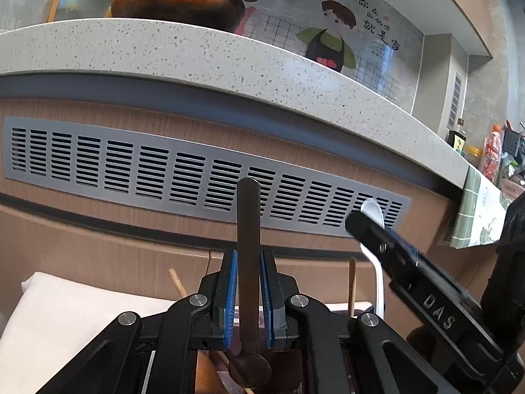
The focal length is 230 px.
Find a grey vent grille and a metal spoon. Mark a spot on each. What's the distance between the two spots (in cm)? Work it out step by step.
Grey vent grille: at (170, 173), depth ≈ 22.4 cm
Metal spoon: at (248, 241), depth ≈ 10.6 cm
Difference in the image plane ≈ 8.9 cm
Depth difference = 22.4 − 10.6 = 11.8 cm
Total distance = √(difference in the image plane² + depth difference²) = √(8.9² + 11.8²) = 14.8 cm
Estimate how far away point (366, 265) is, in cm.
34.7
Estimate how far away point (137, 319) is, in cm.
6.4
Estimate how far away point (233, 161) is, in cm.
23.2
